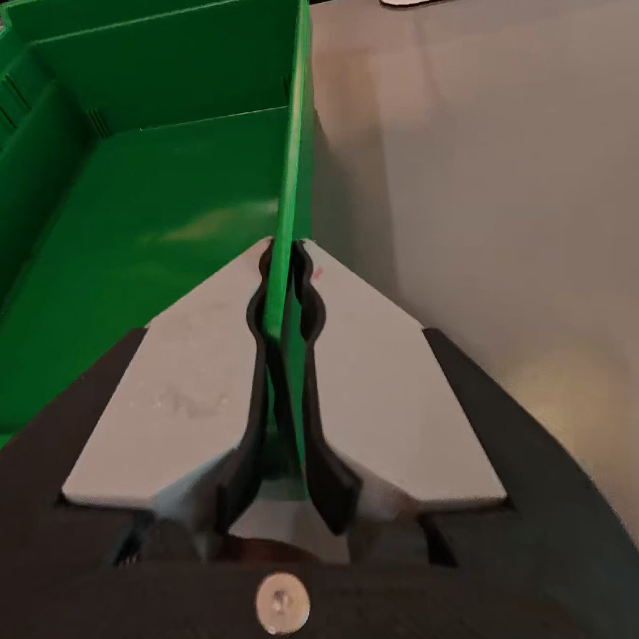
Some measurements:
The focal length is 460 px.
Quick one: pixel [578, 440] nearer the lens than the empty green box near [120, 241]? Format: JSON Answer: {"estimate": true}
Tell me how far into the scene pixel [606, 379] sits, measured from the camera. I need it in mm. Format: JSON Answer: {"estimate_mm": 190}
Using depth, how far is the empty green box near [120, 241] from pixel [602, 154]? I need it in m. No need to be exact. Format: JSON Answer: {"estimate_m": 0.29}
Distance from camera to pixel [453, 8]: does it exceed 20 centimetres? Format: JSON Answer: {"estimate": true}
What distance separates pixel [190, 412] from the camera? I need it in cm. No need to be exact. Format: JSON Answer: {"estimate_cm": 8}
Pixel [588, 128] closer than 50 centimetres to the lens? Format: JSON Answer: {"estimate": true}
